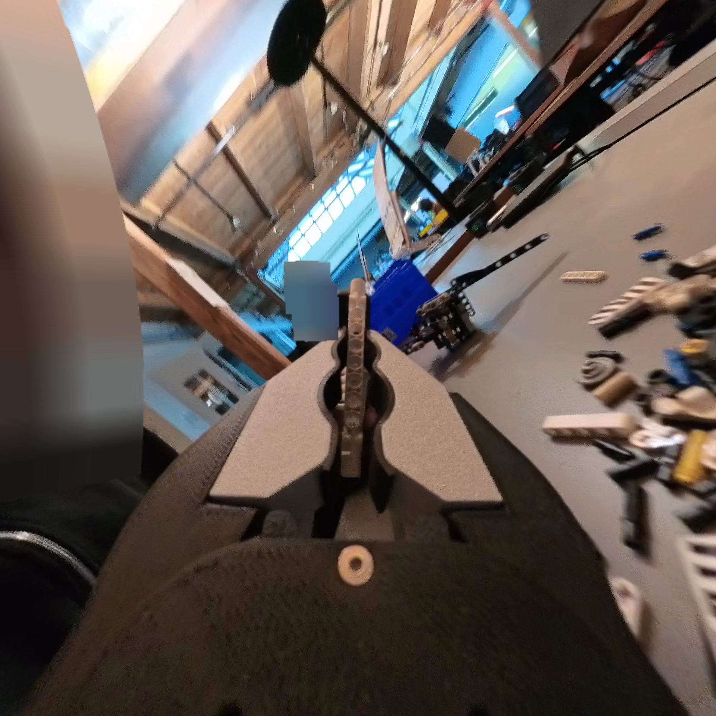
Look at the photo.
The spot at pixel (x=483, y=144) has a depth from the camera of 100.4 inches.
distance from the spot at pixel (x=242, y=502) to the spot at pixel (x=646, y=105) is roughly 28.4 inches
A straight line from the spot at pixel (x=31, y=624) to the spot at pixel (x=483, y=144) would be 131.0 inches long.
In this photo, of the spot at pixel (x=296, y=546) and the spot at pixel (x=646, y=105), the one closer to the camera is the spot at pixel (x=296, y=546).
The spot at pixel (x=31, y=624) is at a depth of 6.9 inches.
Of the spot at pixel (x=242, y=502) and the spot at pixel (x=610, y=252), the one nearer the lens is the spot at pixel (x=242, y=502).
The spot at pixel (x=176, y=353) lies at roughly 192.7 inches from the camera.
